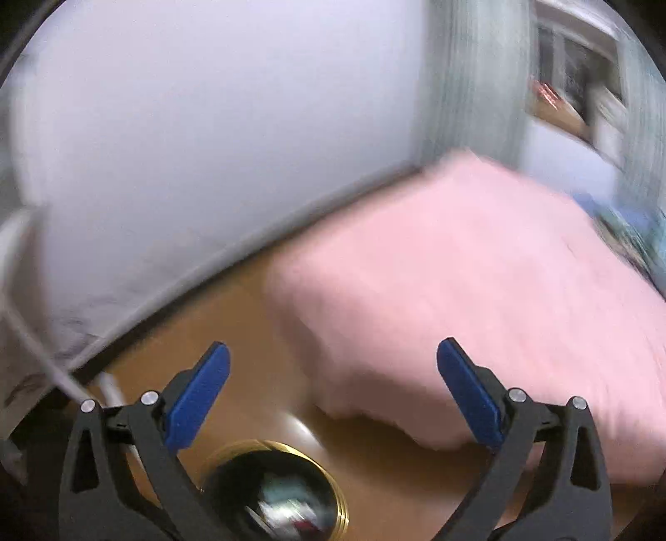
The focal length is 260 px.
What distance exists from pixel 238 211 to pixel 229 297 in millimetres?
372

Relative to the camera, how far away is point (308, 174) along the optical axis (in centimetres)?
122.8

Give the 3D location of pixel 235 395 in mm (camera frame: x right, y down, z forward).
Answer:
(-317, 373, 697)

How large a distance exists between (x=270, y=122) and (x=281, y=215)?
0.459 metres

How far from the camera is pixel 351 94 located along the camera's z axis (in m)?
1.182

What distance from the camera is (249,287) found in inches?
43.45

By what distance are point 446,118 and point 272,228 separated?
228.1cm

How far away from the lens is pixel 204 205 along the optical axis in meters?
0.839

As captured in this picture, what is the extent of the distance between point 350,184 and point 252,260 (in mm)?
781

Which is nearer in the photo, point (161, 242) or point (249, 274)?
point (161, 242)

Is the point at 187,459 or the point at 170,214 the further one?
the point at 170,214

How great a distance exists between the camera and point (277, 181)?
108.5 centimetres

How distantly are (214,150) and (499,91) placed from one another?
2.678 meters

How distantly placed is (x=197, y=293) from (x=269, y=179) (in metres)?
0.610

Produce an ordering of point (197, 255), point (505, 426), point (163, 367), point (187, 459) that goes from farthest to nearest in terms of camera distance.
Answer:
point (197, 255) → point (163, 367) → point (187, 459) → point (505, 426)

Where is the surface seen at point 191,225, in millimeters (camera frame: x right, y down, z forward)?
(-540, -188, 827)

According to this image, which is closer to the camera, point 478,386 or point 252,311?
point 478,386

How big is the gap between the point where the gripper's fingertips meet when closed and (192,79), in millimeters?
914

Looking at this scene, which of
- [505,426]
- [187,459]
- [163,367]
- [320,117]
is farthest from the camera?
[320,117]

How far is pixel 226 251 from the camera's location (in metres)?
1.023

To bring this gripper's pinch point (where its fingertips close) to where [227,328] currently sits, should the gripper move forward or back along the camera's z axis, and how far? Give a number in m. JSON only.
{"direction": "forward", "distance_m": 0.783}

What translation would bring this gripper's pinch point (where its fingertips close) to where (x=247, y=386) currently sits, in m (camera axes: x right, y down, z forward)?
(-0.285, 0.315, 0.597)

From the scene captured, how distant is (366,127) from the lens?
1422 millimetres

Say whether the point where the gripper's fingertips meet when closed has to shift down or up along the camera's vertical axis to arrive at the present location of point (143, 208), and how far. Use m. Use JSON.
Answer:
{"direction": "up", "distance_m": 0.258}

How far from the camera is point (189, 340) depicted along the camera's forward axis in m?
0.846

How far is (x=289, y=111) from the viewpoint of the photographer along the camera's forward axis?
37.04 inches

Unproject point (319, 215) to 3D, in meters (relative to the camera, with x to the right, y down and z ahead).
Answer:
(-0.102, -0.350, 1.449)
